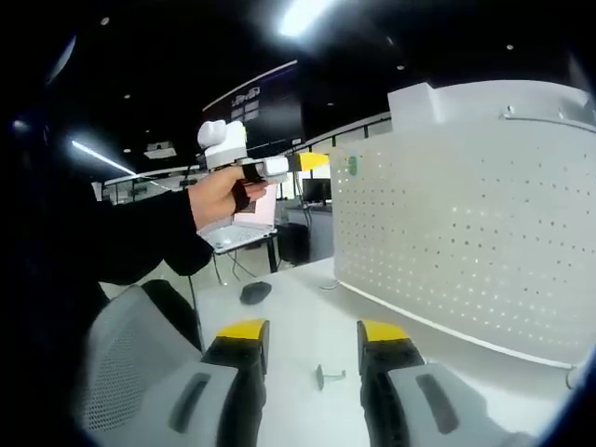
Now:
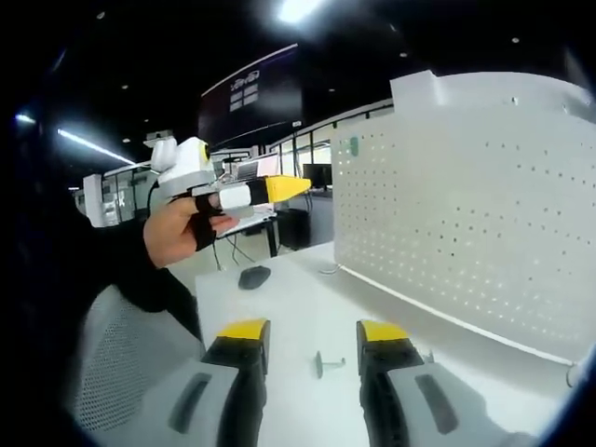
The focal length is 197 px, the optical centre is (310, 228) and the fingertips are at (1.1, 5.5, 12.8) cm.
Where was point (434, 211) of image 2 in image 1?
[431, 227]
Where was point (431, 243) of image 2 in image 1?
[428, 258]
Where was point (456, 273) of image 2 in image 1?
[453, 286]
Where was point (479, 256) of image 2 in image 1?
[475, 269]
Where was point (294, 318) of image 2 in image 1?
[295, 332]
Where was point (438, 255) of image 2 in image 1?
[435, 270]
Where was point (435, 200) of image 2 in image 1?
[432, 217]
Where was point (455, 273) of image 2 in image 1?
[452, 286]
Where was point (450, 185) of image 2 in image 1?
[446, 202]
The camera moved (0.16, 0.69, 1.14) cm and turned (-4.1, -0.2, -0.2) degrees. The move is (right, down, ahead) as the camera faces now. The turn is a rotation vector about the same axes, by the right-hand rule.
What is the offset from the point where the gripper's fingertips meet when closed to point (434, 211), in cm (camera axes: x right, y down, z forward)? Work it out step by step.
In image 1: (431, 227)
Lens distortion: too large to triangulate
Depth: about 28.2 cm
Right of the camera: about 20.7 cm
Down from the camera: about -2.8 cm
Offset = (right, down, depth) - fingertips = (20.7, -2.8, 28.2) - (1.1, 5.5, 12.8) = (19.6, -8.3, 15.4) cm
Between the fingers? no
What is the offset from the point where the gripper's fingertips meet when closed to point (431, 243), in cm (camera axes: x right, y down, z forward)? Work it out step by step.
In image 1: (428, 258)
Lens distortion: too large to triangulate
Depth: about 29.5 cm
Right of the camera: about 21.0 cm
Down from the camera: about 2.6 cm
Offset = (right, down, depth) - fingertips = (21.0, 2.6, 29.5) - (1.1, 5.5, 12.8) = (19.9, -2.9, 16.7) cm
Between the fingers? no
